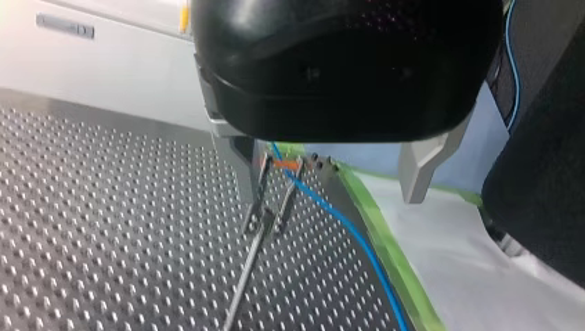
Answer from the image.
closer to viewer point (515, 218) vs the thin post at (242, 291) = The thin post at (242, 291).
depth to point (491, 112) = 43 inches.
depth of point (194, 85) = 43 inches.
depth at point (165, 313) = 14 inches.
